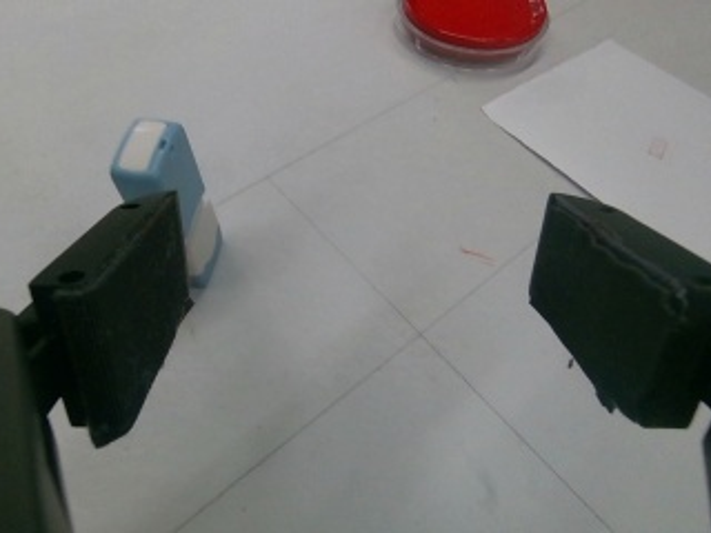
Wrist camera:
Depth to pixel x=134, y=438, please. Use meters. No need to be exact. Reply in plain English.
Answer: Approximately 0.14 m.
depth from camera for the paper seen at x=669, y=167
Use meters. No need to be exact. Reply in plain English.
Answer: Its depth is about 0.22 m.
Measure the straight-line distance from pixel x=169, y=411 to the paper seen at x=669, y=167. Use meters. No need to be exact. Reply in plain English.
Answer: Best guess: 0.23 m.
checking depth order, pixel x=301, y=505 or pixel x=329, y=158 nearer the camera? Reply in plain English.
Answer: That's pixel x=301, y=505.
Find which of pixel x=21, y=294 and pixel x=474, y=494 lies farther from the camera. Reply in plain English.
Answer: Pixel x=21, y=294, it's more distant.
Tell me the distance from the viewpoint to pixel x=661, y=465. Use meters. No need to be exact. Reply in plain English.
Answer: It's roughly 0.15 m from the lens.
